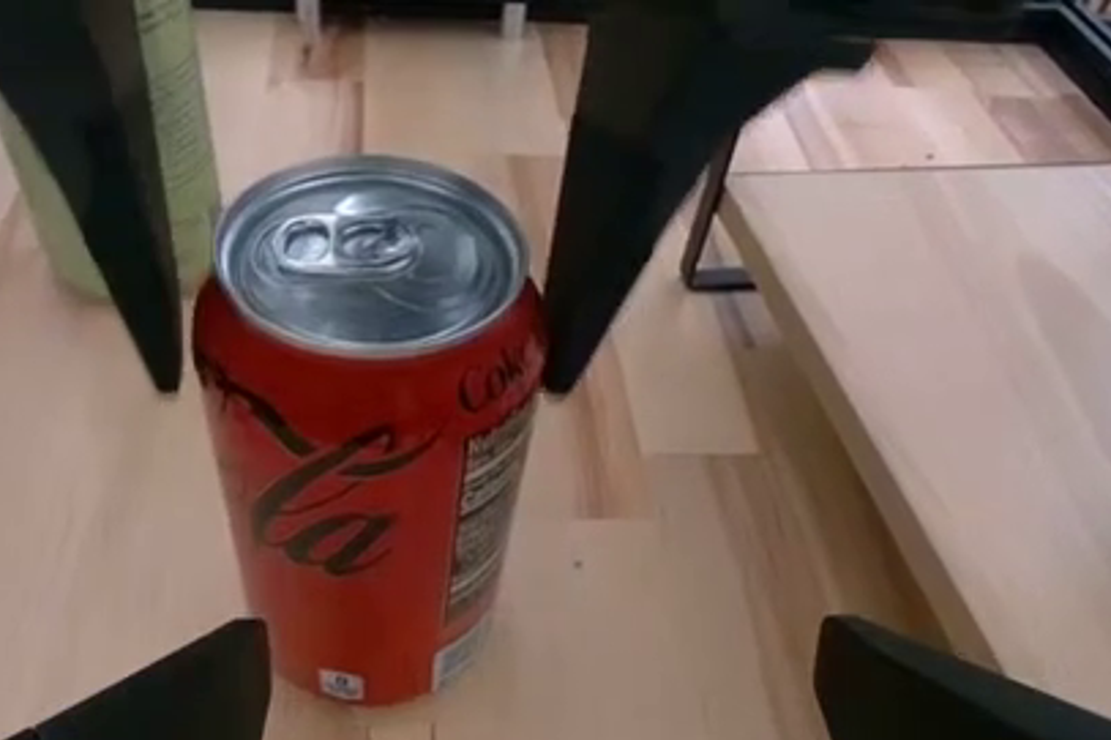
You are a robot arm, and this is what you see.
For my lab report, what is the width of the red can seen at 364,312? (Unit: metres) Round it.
about 0.06 meters
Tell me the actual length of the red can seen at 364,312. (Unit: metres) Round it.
about 0.12 meters
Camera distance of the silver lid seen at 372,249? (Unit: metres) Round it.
about 0.15 meters
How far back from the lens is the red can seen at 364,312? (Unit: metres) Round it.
about 0.14 meters
